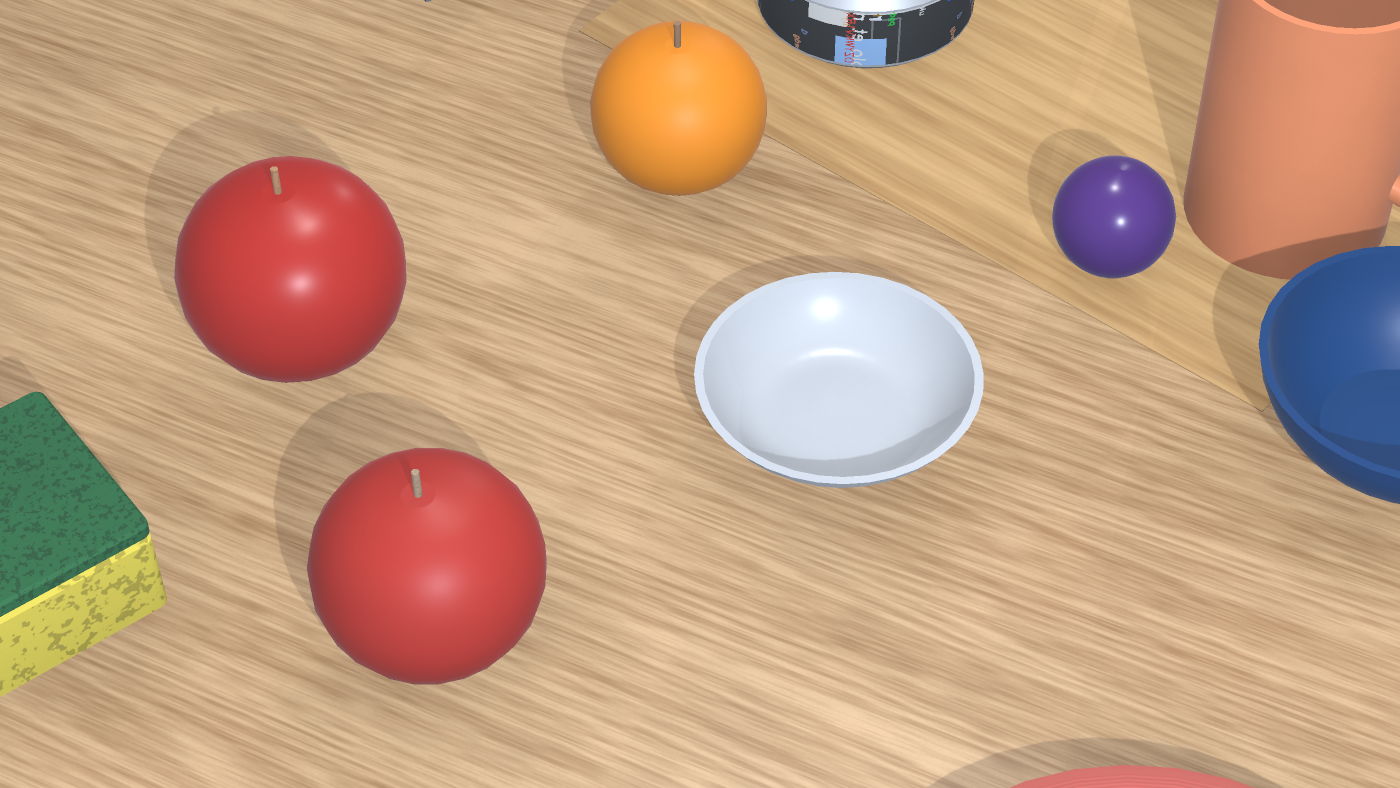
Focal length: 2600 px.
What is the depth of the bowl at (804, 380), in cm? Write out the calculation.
Real size ~ 9.5 cm
Opposite edges: (695, 380), (982, 380)
Apparent size = 982 - 695 = 287 px
Depth = focal length * real size / apparent size = 2600 * 9.5 / 287 = 86.1 cm
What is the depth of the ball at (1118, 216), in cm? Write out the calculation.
Real size ~ 4.2 cm
Opposite edges: (1052, 216), (1175, 216)
Apparent size = 1175 - 1052 = 123 px
Depth = focal length * real size / apparent size = 2600 * 4.2 / 123 = 88.8 cm
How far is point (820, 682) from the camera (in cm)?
80.3
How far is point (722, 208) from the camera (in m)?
0.946
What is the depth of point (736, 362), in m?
0.879
